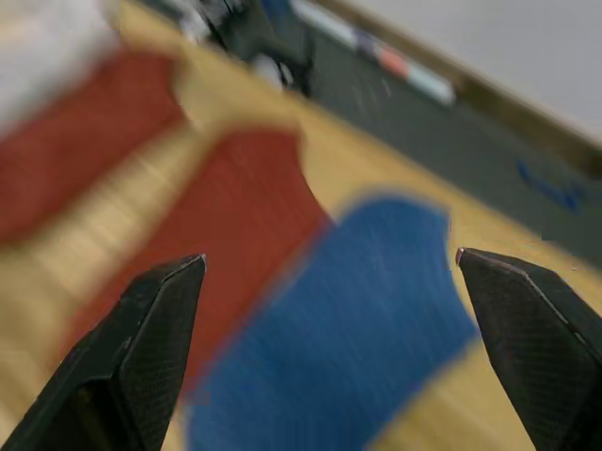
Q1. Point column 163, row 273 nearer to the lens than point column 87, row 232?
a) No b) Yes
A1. b) Yes

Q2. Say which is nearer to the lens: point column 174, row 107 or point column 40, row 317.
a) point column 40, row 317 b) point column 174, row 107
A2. a) point column 40, row 317

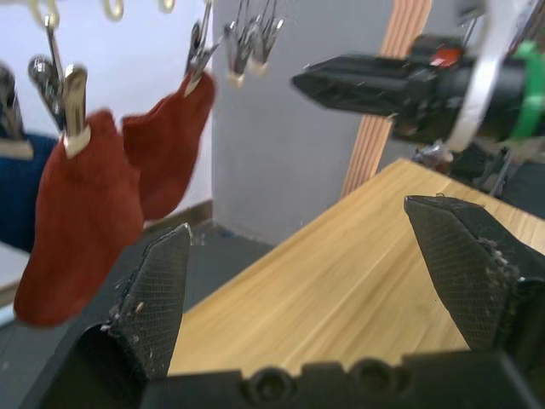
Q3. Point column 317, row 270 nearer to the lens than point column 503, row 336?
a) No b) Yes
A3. a) No

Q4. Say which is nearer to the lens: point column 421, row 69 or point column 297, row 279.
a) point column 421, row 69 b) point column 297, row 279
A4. a) point column 421, row 69

